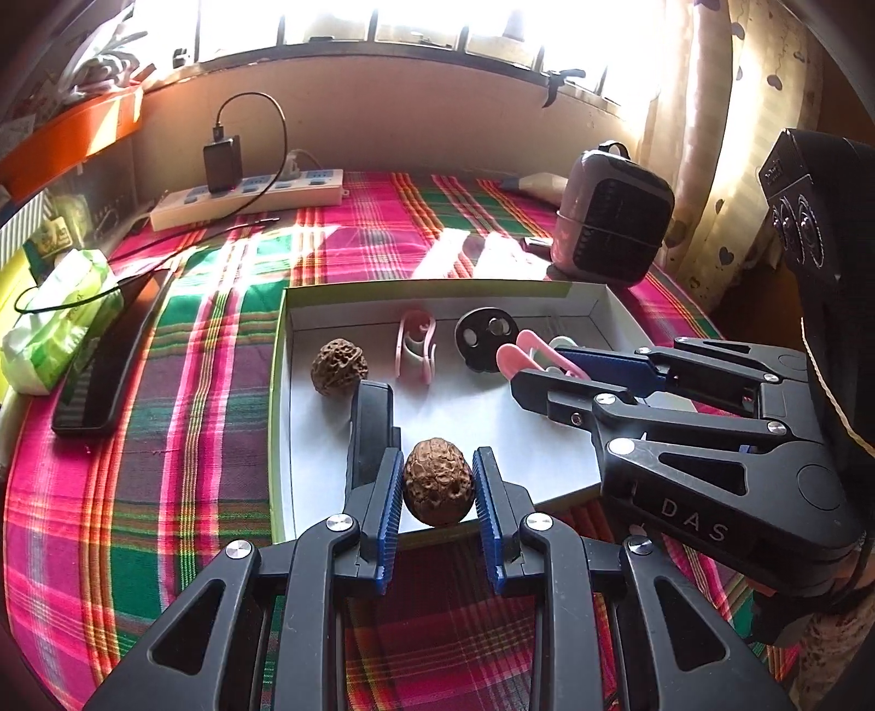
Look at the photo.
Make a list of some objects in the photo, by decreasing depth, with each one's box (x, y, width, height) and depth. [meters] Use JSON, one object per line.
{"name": "white power strip", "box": [150, 170, 193, 61], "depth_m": 0.323}
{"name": "black power adapter", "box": [203, 124, 40, 70], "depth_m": 0.271}
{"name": "black portable speaker", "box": [551, 142, 123, 144], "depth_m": 0.250}
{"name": "black round button", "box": [455, 307, 65, 66], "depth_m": 0.201}
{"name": "shallow white box", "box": [269, 279, 383, 263], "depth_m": 0.163}

